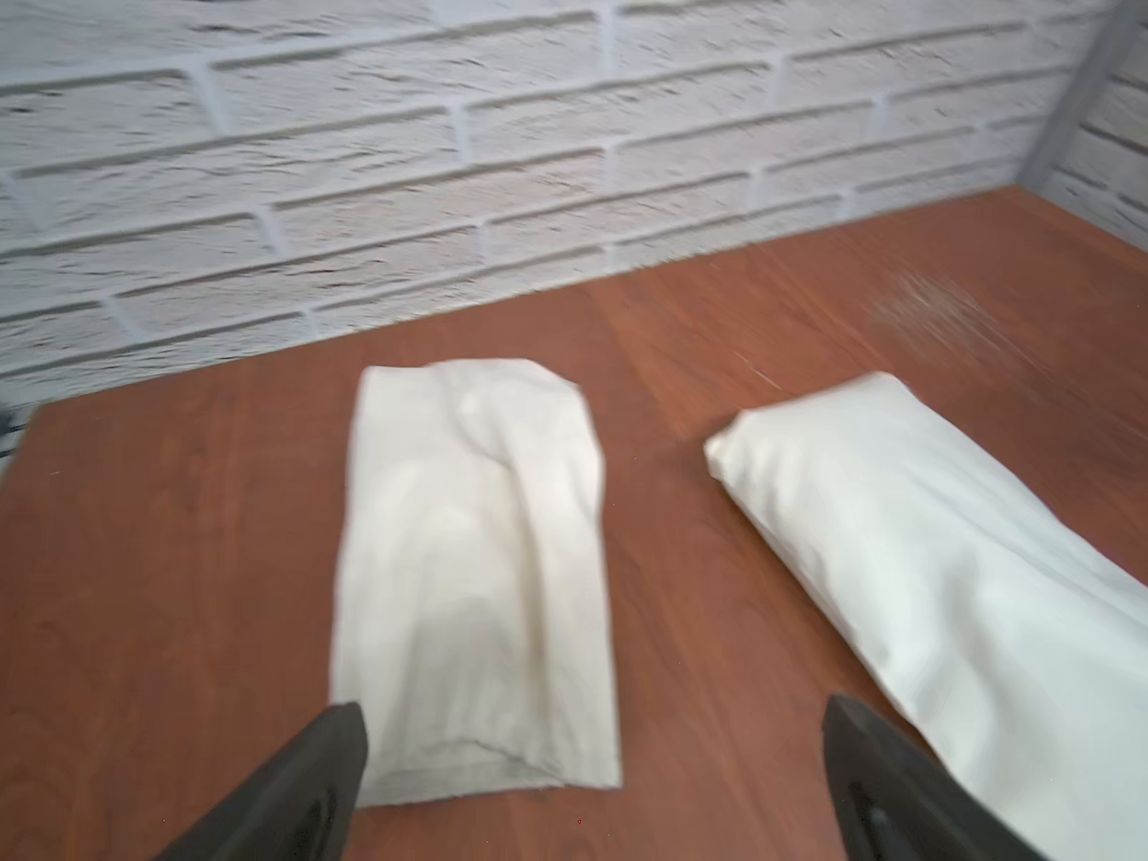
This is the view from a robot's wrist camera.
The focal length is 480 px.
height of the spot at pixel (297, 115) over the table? Approximately 17.2 cm
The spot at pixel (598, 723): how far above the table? Approximately 2.7 cm
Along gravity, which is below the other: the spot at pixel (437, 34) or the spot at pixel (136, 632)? The spot at pixel (136, 632)
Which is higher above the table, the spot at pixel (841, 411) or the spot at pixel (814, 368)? The spot at pixel (841, 411)
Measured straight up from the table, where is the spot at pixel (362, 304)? Approximately 1.8 cm
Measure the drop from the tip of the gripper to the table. Approximately 19.3 cm
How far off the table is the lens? Approximately 29.9 cm
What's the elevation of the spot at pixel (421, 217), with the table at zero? Approximately 8.4 cm
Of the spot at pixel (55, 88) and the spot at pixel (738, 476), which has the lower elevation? The spot at pixel (738, 476)
